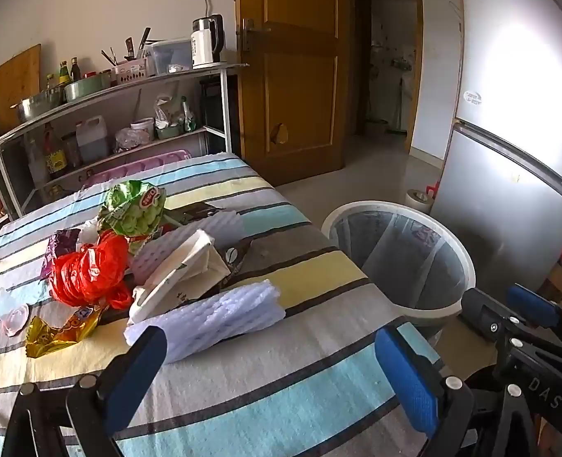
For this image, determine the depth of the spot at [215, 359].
I'd say 15.5 cm.
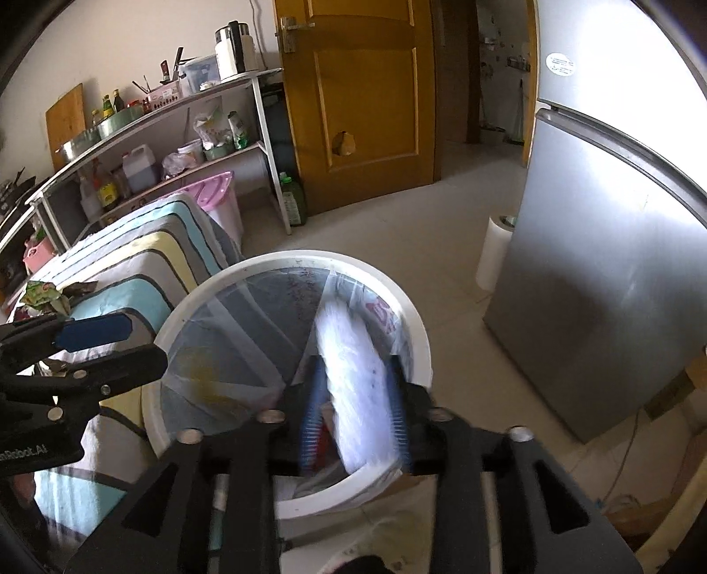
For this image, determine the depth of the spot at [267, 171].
I'd say 129.0 cm.
